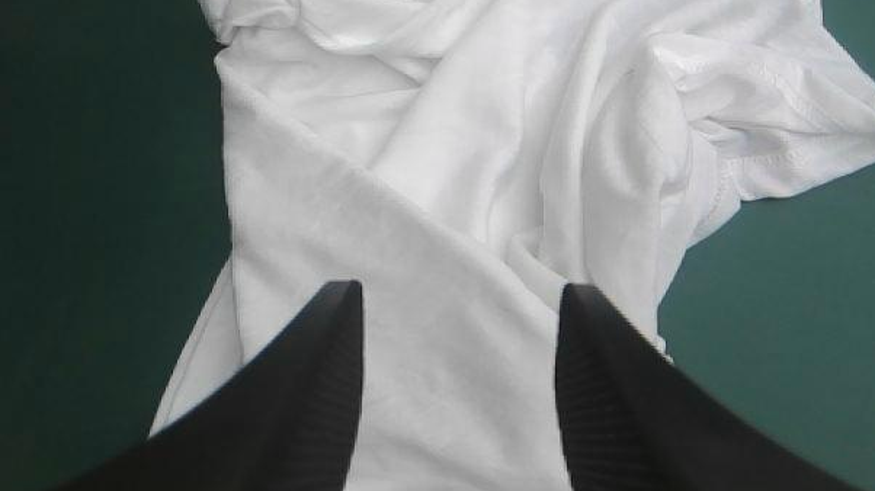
Q: Quick check: fingertips to the T-shirt at (468,92), along the approach axis, how far?
A: about 20 cm
